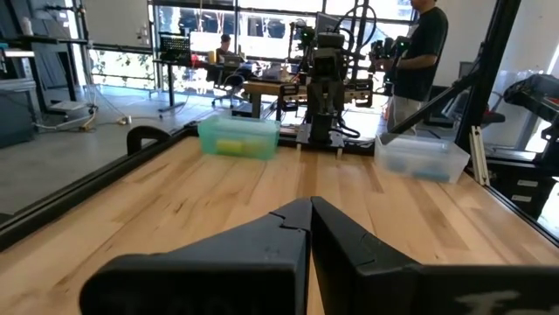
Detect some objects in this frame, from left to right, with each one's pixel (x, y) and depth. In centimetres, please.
1. black storage box: [18, 105]; 272.6 cm
2. black standing desk: [169, 65]; 415.4 cm
3. wooden workbench: [183, 196]; 47.2 cm
4. yellow block: [224, 146]; 66.0 cm
5. black office chair: [231, 82]; 368.4 cm
6. clear plastic bin: [235, 136]; 65.1 cm
7. computer monitor: [235, 61]; 368.4 cm
8. yellow block: [252, 147]; 65.6 cm
9. wooden workbench: [256, 90]; 196.3 cm
10. clear plastic bin: [424, 158]; 61.3 cm

